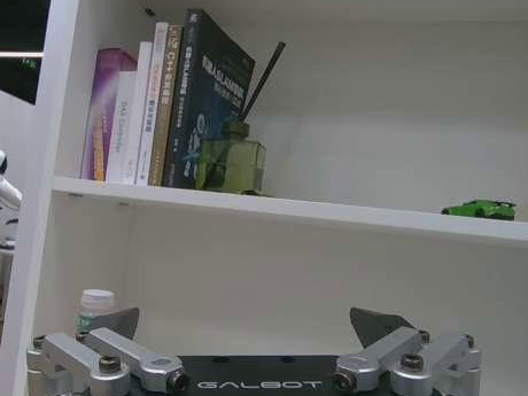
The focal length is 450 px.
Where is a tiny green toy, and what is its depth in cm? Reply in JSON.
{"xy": [481, 207], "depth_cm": 48.6}
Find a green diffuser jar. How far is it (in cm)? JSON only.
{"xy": [232, 160], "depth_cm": 65.6}
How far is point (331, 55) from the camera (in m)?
0.755
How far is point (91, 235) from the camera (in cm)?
71.3
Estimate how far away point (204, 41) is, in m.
0.639
